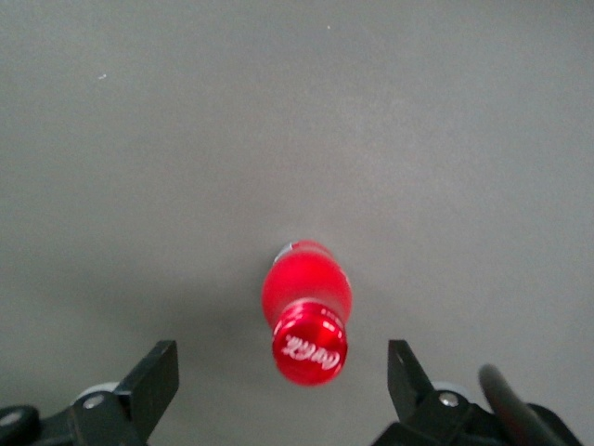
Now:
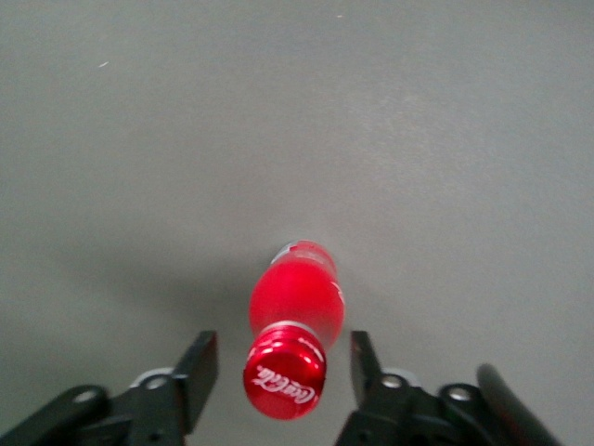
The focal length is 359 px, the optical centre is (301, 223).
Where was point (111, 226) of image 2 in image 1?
[113, 233]
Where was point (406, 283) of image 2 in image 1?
[403, 277]
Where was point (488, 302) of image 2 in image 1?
[481, 291]
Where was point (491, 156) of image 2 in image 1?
[475, 153]
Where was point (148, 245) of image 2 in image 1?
[150, 251]
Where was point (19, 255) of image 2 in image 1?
[20, 266]
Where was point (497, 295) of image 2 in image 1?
[488, 284]
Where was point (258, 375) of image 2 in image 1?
[287, 345]
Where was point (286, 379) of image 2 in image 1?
[313, 346]
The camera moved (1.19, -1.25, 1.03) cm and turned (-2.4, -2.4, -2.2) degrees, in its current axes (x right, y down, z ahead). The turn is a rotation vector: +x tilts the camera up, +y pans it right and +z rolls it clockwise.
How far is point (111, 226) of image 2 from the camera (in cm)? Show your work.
In image 1: (113, 233)
Lens distortion: small
Corrected for the turn = (113, 233) rotated by (2.4, 2.4, 2.2) degrees = (132, 211)
Disparity in x = 132 − 111 = 21 px
Pixels from centre = 132 − 301 = -169 px
Depth = (focal length × move right − pixels from centre × move ahead) ÷ disparity = (359 × 1.19 − (-169) × 1.03) ÷ 21 = (427.21 − (-174.07)) ÷ 21 = 601.28 ÷ 21 = 28.6 cm
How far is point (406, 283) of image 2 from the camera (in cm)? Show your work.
In image 1: (403, 277)
Lens distortion: small
Corrected for the turn = (403, 277) rotated by (2.4, 2.4, 2.2) degrees = (417, 266)
Disparity in y = 266 − 283 = -17 px
Pixels from centre = 266 − 223 = 43 px
Depth = (focal length × move down − pixels from centre × move ahead) ÷ disparity = (359 × (-1.25) − 43 × 1.03) ÷ (-17) = (-448.75 − 44.29) ÷ (-17) = -493.04 ÷ (-17) = 29.0 cm
